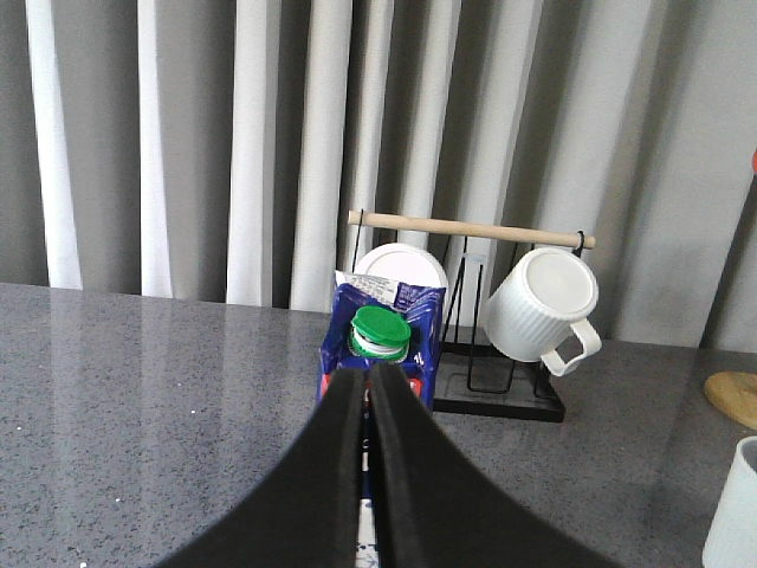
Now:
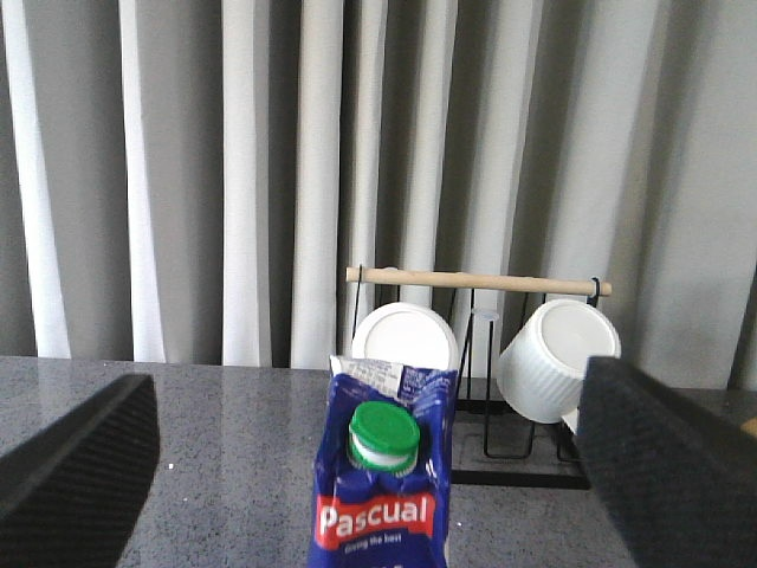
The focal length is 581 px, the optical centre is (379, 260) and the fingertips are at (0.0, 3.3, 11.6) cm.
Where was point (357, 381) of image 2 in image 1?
[359, 291]
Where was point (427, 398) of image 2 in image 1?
[419, 307]
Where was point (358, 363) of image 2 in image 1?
[360, 278]
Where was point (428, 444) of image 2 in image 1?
[418, 342]
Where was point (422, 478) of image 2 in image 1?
[411, 364]
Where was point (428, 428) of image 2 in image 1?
[419, 330]
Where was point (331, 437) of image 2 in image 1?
[335, 331]
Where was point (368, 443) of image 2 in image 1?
[367, 334]
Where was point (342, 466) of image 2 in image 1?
[343, 354]
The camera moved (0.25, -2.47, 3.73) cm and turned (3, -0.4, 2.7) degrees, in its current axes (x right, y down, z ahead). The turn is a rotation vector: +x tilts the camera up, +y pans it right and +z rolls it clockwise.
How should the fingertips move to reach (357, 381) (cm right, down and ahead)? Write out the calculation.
In image 1: (359, 291)
Lens distortion: small
Corrected for the turn = (359, 291) rotated by (-3, 0.4, -2.7) degrees = (365, 322)
Parallax in y = 322 − 381 = -59 px
Pixels from centre = 322 − 260 = 62 px
Depth = (focal length × move down − pixels from centre × move ahead) / parallax = (581 × (-2.47) − 62 × 3.73) / (-59) = (-1435.07 − 231.26) / (-59) = -1666.33 / (-59) = 28.2 cm
Right of the camera = (x − centre x) × depth / focal length = (357 − 379) × 28.2 / 581 = -1.1 cm
Down from the camera = (y − centre y) × depth / focal length = (381 − 260) × 28.2 / 581 = 5.9 cm
Offset = (right, down, depth) − fingertips = (-1.1, 5.9, 28.2) − (0.0, 3.3, 11.6) = (-1.1, 2.6, 16.6) cm
Between the fingers? no
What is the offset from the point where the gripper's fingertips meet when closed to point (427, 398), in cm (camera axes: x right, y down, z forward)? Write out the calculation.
In image 1: (419, 307)
Lens distortion: small
Corrected for the turn = (419, 307) rotated by (-3, 0.4, -2.7) degrees = (426, 336)
Parallax in y = 336 − 398 = -62 px
Pixels from centre = 336 − 260 = 76 px
Depth = (focal length × move down − pixels from centre × move ahead) / parallax = (581 × (-2.47) − 76 × 3.73) / (-62) = (-1435.07 − 283.48) / (-62) = -1718.55 / (-62) = 27.7 cm
Right of the camera = (x − centre x) × depth / focal length = (427 − 379) × 27.7 / 581 = 2.3 cm
Down from the camera = (y − centre y) × depth / focal length = (398 − 260) × 27.7 / 581 = 6.6 cm
Offset = (right, down, depth) − fingertips = (2.3, 6.6, 27.7) − (0.0, 3.3, 11.6) = (2.3, 3.3, 16.1) cm
Between the fingers? no
